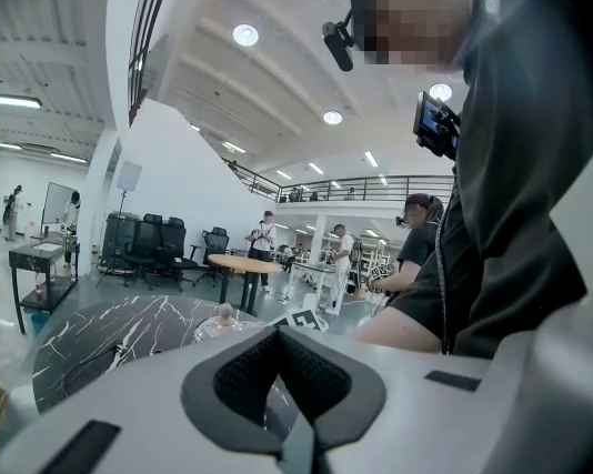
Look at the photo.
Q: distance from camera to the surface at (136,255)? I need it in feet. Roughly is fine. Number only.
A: 6
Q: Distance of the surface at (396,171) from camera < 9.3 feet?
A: no
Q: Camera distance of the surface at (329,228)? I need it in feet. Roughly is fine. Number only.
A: 20
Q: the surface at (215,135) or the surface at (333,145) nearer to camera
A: surface at (333,145)
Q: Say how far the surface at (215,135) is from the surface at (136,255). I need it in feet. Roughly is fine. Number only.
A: 26
